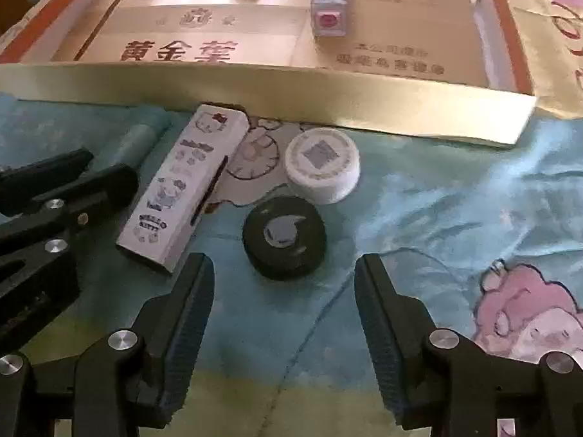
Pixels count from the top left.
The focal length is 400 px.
Estimate the camera's range to the cartoon-print cloth @ (487, 208). (in inches) Reply in plain English.
=> The image puts the cartoon-print cloth @ (487, 208) at a depth of 5.6 inches.
How broad is the black lid @ (285, 238) in inches? Reply in plain English.
=> A grasp on the black lid @ (285, 238) requires a jaw opening of about 1.2 inches.
I'd like the distance from the camera to the black lid @ (285, 238). (in inches) Reply in plain English.
=> The distance from the camera to the black lid @ (285, 238) is 5.3 inches.
